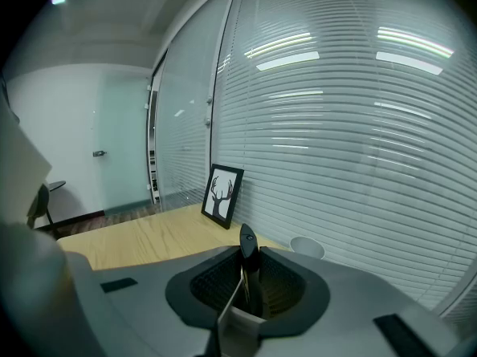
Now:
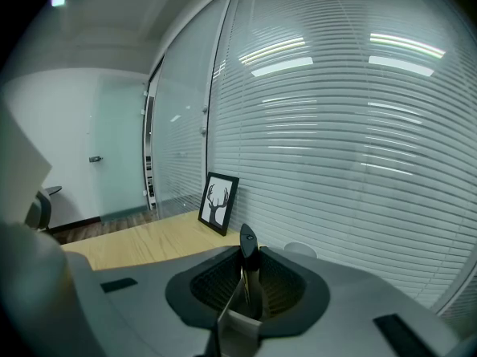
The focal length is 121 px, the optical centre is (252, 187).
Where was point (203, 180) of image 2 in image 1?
[207, 173]
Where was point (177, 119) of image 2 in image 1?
[181, 113]
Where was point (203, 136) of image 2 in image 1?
[207, 128]
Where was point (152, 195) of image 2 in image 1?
[155, 189]
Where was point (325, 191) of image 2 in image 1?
[332, 184]
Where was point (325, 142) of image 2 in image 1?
[332, 134]
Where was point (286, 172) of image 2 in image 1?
[291, 165]
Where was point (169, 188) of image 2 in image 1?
[173, 182]
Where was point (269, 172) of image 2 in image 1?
[274, 165]
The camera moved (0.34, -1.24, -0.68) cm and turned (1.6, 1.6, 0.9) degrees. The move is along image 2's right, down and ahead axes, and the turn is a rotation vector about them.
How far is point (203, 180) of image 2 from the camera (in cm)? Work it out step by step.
Match in image 1: (207, 173)
Lens distortion: small
Corrected for the turn = (207, 173) rotated by (-1.6, -1.6, -0.9) degrees = (203, 177)
Parallax in y = 177 − 180 = -3 px, too small to triangulate
Estimated depth ≈ 51.5 cm
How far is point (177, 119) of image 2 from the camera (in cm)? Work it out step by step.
Match in image 1: (181, 113)
Lens distortion: too large to triangulate
Estimated depth ≈ 63.3 cm
